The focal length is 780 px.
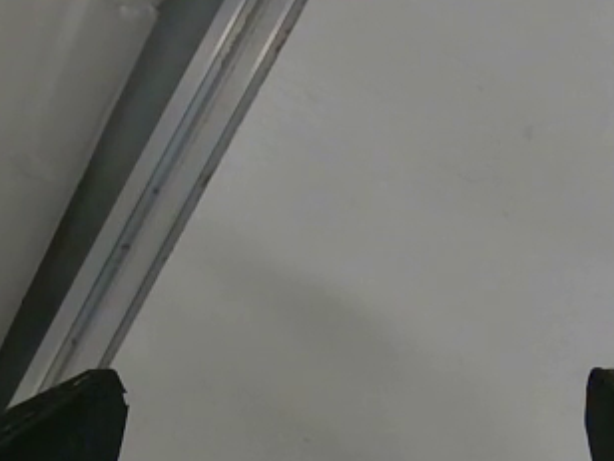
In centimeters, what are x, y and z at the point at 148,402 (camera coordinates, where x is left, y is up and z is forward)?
(6.4, -7.0, 31.7)

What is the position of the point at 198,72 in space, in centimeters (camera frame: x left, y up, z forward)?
(4.7, 6.9, 36.1)

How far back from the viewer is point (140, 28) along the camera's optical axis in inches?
15.69

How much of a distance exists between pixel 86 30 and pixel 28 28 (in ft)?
0.11

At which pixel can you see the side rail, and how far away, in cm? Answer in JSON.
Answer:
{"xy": [194, 152], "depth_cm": 33.9}

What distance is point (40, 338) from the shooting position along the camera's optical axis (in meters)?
0.40

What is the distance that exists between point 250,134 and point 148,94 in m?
0.10

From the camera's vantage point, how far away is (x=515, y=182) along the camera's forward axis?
27.9 cm

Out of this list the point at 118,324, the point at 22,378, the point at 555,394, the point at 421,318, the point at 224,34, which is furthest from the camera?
the point at 22,378

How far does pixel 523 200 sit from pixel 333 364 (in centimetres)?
9.3

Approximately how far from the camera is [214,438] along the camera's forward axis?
0.30 meters

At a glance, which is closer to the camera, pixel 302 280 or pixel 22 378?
pixel 302 280

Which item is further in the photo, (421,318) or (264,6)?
(264,6)

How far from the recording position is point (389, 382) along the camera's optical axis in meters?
0.28

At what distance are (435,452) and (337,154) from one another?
0.12 metres

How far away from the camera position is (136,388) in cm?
32.1

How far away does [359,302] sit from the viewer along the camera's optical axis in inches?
11.54

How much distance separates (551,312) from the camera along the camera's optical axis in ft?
0.88
